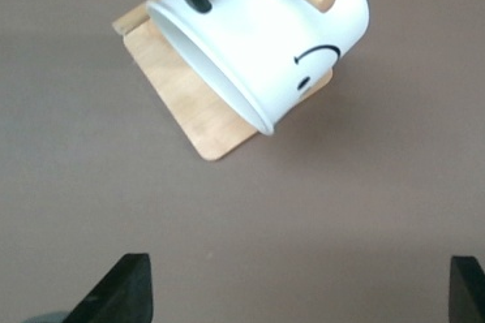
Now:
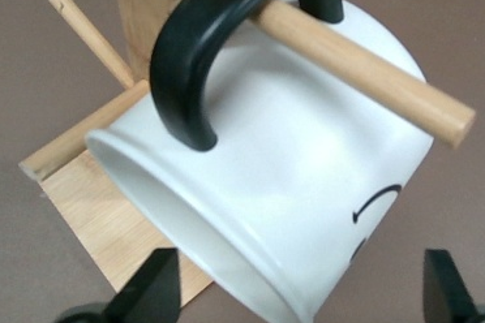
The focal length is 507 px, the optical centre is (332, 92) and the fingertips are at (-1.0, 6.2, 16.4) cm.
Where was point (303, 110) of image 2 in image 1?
out of view
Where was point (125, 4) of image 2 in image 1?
out of view
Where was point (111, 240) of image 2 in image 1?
[182, 97]
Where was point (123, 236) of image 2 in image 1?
[190, 94]
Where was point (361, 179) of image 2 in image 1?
[303, 39]
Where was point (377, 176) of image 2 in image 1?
[315, 38]
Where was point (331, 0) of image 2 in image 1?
out of view
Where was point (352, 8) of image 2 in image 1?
out of view
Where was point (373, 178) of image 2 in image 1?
[313, 40]
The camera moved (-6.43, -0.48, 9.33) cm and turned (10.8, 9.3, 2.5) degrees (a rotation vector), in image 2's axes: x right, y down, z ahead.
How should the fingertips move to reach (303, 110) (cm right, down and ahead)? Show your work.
Match in image 1: out of view, so can't triangulate
Depth by eye: about 14.6 cm
Right of the camera = (x - centre x) * depth / focal length = (303 - 332) * 14.6 / 507 = -0.8 cm
Down from the camera = (y - centre y) * depth / focal length = (110 - 92) * 14.6 / 507 = 0.5 cm
From the fingertips = (right, down, depth) - fingertips = (-0.8, 0.5, 14.6) - (-1.0, 6.2, 16.4) = (0.2, -5.7, -1.8) cm
Would closing now pinch that exact spot? no
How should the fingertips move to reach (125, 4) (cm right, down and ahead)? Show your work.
Match in image 1: out of view, so can't triangulate
Depth by eye: about 16.3 cm
Right of the camera = (x - centre x) * depth / focal length = (125 - 332) * 16.3 / 507 = -6.7 cm
Down from the camera = (y - centre y) * depth / focal length = (4 - 92) * 16.3 / 507 = -2.8 cm
From the fingertips = (right, down, depth) - fingertips = (-6.7, -2.8, 16.3) - (-1.0, 6.2, 16.4) = (-5.7, -9.0, -0.1) cm
Would closing now pinch that exact spot? no
